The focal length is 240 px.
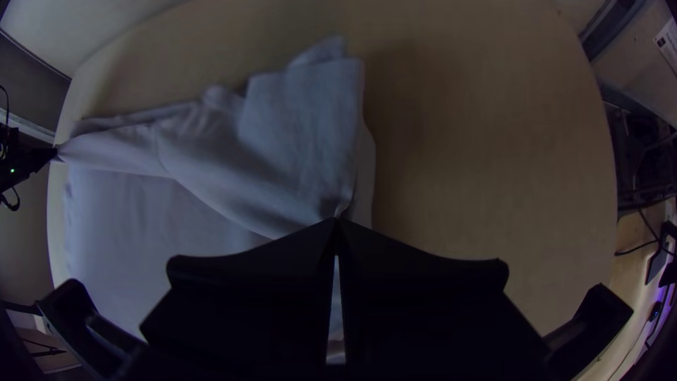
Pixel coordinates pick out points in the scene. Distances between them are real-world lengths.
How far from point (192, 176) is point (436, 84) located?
0.728 ft

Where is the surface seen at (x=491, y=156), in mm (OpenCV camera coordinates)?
(132, -4, 178)

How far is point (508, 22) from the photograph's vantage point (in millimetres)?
202

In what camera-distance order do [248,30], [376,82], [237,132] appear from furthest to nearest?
[248,30], [376,82], [237,132]

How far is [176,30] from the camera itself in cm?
26.4

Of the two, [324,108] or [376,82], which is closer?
[324,108]

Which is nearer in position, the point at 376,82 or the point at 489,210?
the point at 489,210

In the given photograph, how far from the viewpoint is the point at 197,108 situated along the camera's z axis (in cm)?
19.6

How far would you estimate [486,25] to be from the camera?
204 mm

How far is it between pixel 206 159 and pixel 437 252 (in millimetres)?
193

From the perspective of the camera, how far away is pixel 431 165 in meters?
0.18

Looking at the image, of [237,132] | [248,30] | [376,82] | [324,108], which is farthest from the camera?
[248,30]

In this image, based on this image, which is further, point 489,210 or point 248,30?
point 248,30

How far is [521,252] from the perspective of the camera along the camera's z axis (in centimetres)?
15.6

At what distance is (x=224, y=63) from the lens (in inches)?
9.13

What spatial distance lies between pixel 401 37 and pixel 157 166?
10.81 inches

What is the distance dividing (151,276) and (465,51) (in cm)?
41.9

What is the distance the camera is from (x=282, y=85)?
6.64 inches

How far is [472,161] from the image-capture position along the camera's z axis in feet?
0.59

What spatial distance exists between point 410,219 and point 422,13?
0.695 feet

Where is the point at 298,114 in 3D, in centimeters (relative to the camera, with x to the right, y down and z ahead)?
(-2.7, -3.2, 16.4)

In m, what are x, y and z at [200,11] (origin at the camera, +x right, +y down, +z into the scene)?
(-0.201, -0.220, 0.265)

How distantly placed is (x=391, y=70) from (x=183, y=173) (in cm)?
20.2
